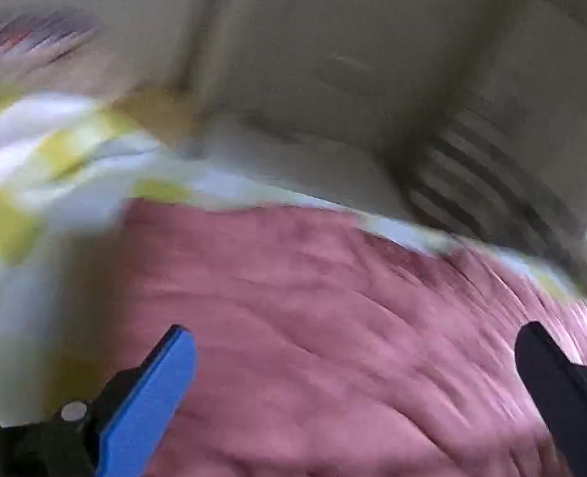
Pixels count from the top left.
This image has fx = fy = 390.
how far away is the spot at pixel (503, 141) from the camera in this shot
Depth: 97.4 centimetres.
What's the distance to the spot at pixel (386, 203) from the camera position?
It's roughly 105.7 centimetres from the lens.
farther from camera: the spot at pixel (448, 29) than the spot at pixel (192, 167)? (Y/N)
Y
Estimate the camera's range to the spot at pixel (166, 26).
I'd say 111.6 centimetres.
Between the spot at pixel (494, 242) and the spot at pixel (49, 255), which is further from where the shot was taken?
The spot at pixel (494, 242) lies farther out.
